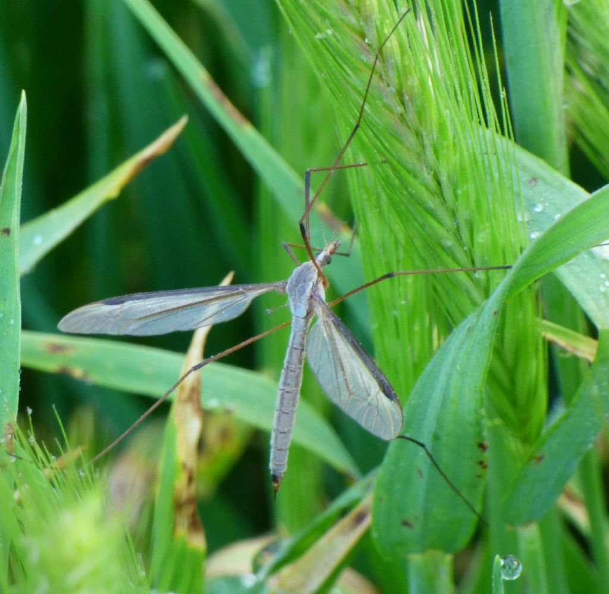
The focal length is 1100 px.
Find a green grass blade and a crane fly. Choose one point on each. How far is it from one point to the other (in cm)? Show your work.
Green grass blade: at (165, 373), depth ≈ 9.4 cm
Crane fly: at (314, 342), depth ≈ 8.9 cm
Gap in the image plane ≈ 1.3 cm
Depth gap = 9.4 - 8.9 = 0.5 cm
Straight-line distance = sqrt(gap in the image plane^2 + depth gap^2) = sqrt(1.3^2 + 0.5^2) = 1.4 cm
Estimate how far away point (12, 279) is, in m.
0.075
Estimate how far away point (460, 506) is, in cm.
7.7
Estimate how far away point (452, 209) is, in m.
0.072
